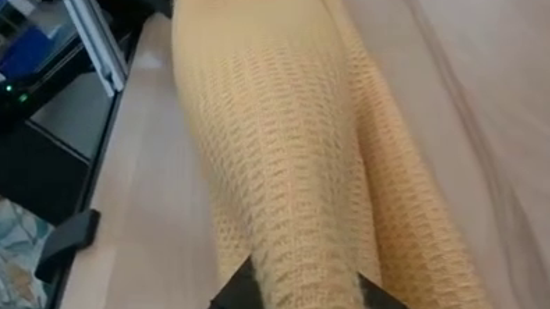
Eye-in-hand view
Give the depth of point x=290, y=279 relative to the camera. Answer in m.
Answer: 0.08 m
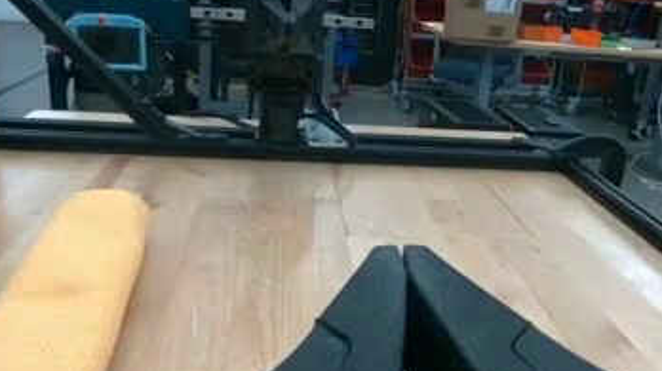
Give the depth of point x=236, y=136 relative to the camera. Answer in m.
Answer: 0.78 m
